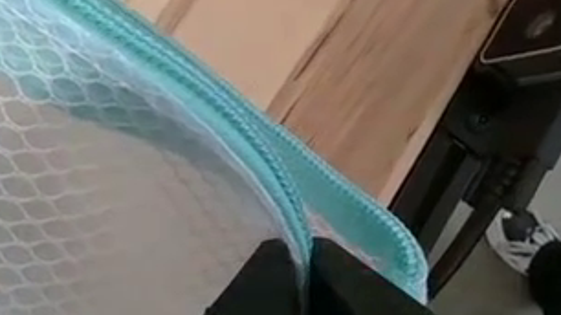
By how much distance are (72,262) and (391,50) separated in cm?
12.3

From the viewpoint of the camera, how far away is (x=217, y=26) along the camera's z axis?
186mm

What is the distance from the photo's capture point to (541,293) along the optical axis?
3.795 ft

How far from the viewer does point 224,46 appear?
18.6 cm

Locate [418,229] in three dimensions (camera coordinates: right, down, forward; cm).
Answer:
(4.6, 2.4, 20.1)

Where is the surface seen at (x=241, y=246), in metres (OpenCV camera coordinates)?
(-0.009, 0.019, 0.127)

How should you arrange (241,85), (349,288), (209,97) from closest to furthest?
(349,288), (209,97), (241,85)

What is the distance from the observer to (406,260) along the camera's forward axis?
0.389 ft

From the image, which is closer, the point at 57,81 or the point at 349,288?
the point at 349,288

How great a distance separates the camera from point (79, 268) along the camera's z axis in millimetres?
135

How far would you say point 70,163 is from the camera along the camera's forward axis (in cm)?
12.9

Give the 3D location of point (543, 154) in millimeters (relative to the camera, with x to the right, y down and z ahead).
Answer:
(73, -1, 170)

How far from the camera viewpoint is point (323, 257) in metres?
0.10

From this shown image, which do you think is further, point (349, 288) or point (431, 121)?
point (431, 121)

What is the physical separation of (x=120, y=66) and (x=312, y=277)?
0.06m

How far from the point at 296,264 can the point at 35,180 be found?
0.223ft

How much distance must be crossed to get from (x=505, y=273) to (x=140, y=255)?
1.19m

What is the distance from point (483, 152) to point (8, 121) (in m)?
0.15

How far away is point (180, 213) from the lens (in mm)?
130

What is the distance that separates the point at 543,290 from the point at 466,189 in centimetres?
108.2

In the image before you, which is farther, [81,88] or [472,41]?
[472,41]

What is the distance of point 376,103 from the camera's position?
7.81 inches

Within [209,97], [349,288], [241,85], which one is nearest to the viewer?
[349,288]
